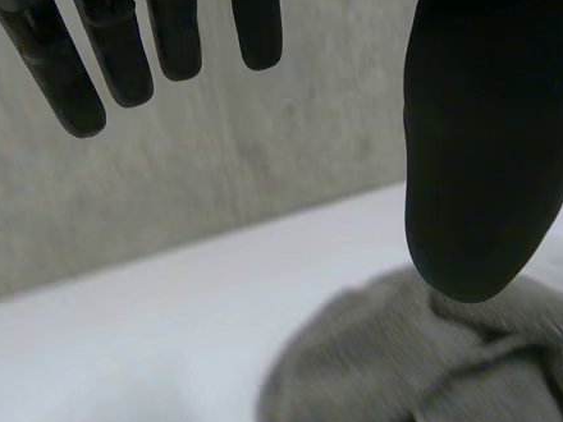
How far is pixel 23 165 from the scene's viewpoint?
0.597m

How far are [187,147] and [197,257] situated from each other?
0.148 m

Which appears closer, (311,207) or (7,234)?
(7,234)

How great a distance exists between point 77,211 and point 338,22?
441 mm

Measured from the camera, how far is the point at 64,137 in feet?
1.993

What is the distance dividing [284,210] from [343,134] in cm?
14.4

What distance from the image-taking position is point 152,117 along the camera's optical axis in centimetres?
64.3

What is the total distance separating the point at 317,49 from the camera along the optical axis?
70.8cm

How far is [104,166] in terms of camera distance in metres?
0.634

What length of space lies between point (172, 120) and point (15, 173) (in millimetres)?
202

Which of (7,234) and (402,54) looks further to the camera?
(402,54)

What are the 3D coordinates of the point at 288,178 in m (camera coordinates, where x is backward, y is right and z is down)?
(-0.738, 0.010, -0.048)

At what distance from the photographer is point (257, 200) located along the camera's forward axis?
72.7 cm

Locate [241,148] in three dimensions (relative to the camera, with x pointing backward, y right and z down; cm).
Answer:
(-70.0, -5.7, -8.7)

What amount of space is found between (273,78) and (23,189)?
355mm

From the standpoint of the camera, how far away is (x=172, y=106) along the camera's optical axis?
2.129 ft

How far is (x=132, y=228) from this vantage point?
66.6 cm

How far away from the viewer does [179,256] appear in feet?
2.203

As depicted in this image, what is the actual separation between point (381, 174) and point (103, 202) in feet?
1.387

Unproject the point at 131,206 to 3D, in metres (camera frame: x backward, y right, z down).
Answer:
(-0.659, -0.200, -0.006)
